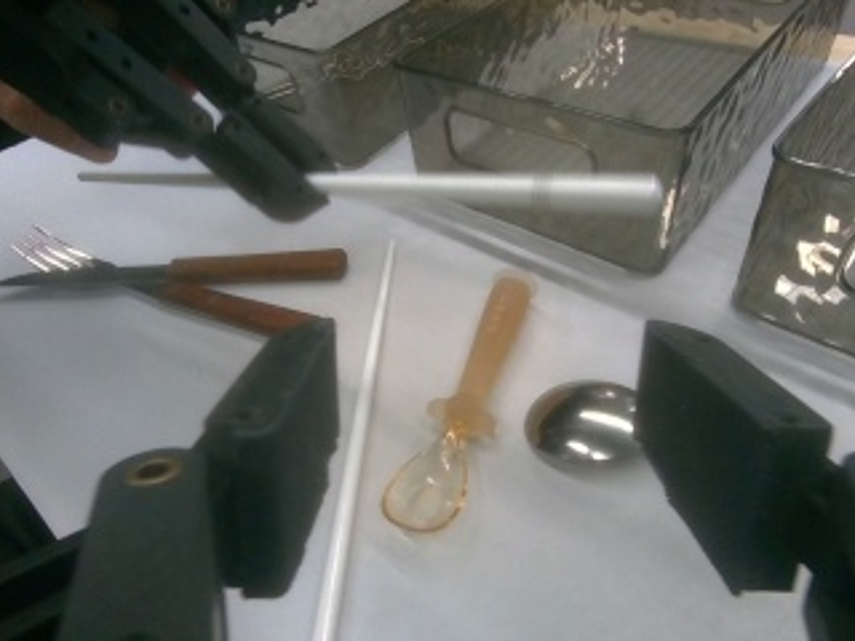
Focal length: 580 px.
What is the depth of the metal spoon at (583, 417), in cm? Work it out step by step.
Physical size ≈ 3.3 cm
Endpoints: (583, 383), (583, 466)
Apparent size = 466 − 383 = 83 px
Distance = focal length × physical size ÷ apparent size = 580 × 3.3 ÷ 83 = 23.1 cm
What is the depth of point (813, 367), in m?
0.23
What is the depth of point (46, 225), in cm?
37.4
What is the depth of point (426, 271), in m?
0.30
